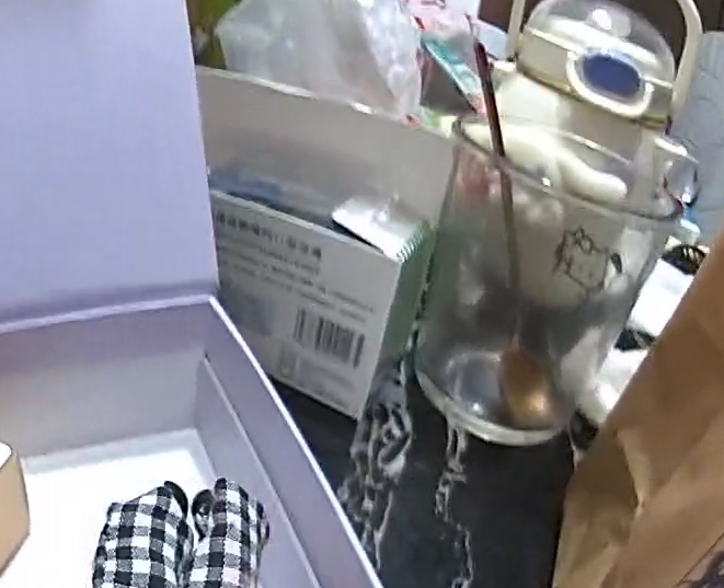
Compare the depth of pixel x=169, y=148 and pixel x=576, y=422; which is closer to the camera? Tell me briefly.
Answer: Pixel x=169, y=148, I think.
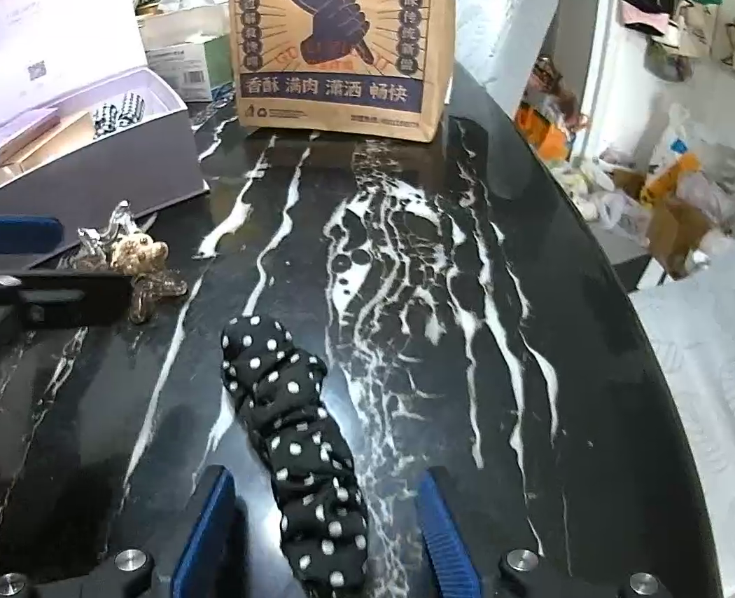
Compare the depth of pixel x=419, y=545 and pixel x=262, y=226; which is closer to the camera? Tell me briefly.
Answer: Pixel x=419, y=545, I think.
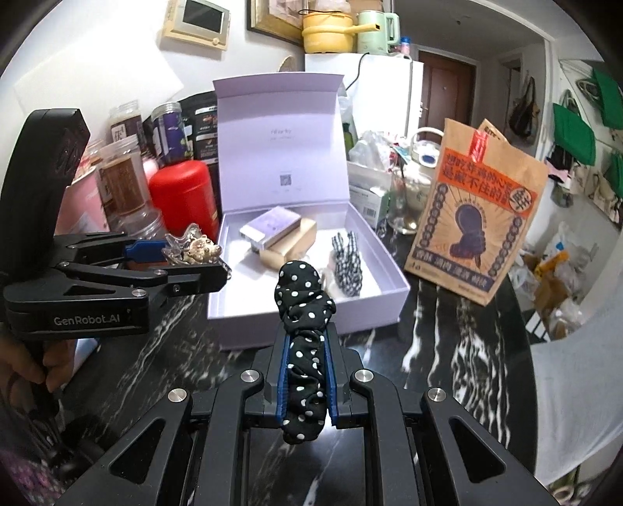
Compare the depth of pixel x=372, y=318 and pixel x=254, y=181; which is closer to the camera? Tell me briefly.
Answer: Pixel x=372, y=318, I think.
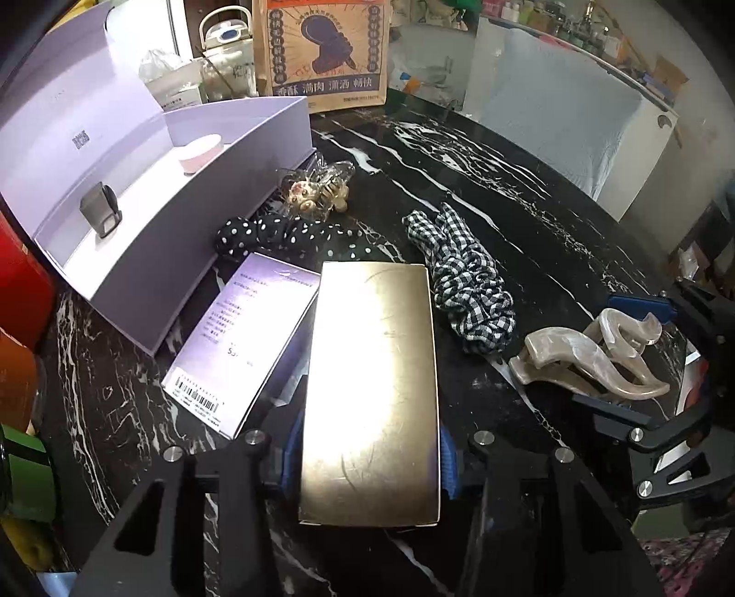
Compare the depth of pixel x=255, y=255 and pixel x=445, y=114; which is closer to the camera? Tell me briefly.
Answer: Pixel x=255, y=255, I think.
